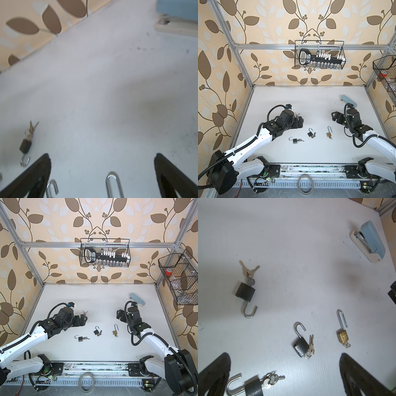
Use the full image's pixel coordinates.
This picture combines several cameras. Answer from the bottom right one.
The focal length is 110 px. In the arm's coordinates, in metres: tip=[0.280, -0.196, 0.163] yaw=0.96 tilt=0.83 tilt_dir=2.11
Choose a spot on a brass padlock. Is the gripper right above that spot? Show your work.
Brass padlock: at (342, 336)
Where the gripper would land: (254, 343)
Error right in the image ≈ 0.239 m
Error up in the image ≈ 0.005 m
Image right, in the arm's axes = (cos(yaw), sin(yaw)) = (cos(0.96), sin(0.96)) = (0.574, 0.819)
Image up, in the arm's axes = (-sin(yaw), cos(yaw)) = (-0.819, 0.574)
Move = error right · image right + error up · image up = 0.239 · (0.574, 0.819) + 0.005 · (-0.819, 0.574) = (0.133, 0.199) m
New position = tip + move = (0.280, -0.196) + (0.133, 0.199) = (0.413, 0.003) m
Length of the move = √(0.133² + 0.199²) = 0.239 m
Lined up (within 0.02 m)? 0.239 ≥ 0.02, so no
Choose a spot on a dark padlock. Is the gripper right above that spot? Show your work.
Dark padlock: at (245, 292)
Where the gripper would land: (254, 343)
Error right in the image ≈ -0.026 m
Error up in the image ≈ 0.095 m
Image right, in the arm's axes = (cos(yaw), sin(yaw)) = (cos(0.96), sin(0.96)) = (0.574, 0.819)
Image up, in the arm's axes = (-sin(yaw), cos(yaw)) = (-0.819, 0.574)
Move = error right · image right + error up · image up = -0.026 · (0.574, 0.819) + 0.095 · (-0.819, 0.574) = (-0.093, 0.033) m
New position = tip + move = (0.280, -0.196) + (-0.093, 0.033) = (0.187, -0.163) m
Length of the move = √((-0.093)² + 0.033²) = 0.099 m
Lined up (within 0.02 m)? 0.099 ≥ 0.02, so no
